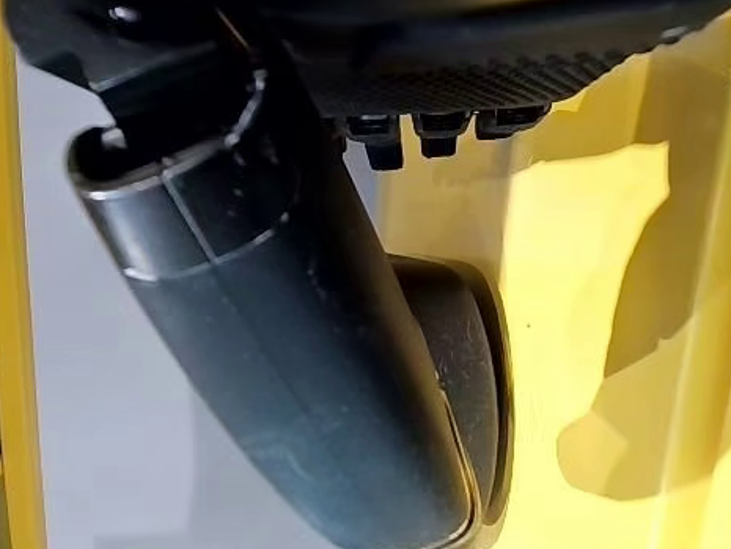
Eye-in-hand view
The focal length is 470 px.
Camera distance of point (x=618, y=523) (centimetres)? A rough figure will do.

12 centimetres from the camera.

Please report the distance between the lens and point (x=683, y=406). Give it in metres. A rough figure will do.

It's about 0.10 metres away.

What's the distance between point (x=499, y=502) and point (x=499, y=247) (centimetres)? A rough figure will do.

About 10 centimetres, straight-line.

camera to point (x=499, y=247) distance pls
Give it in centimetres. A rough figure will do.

19 centimetres or so.

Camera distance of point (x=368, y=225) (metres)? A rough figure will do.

Maybe 0.07 metres.

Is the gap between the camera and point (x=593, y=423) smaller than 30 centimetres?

yes

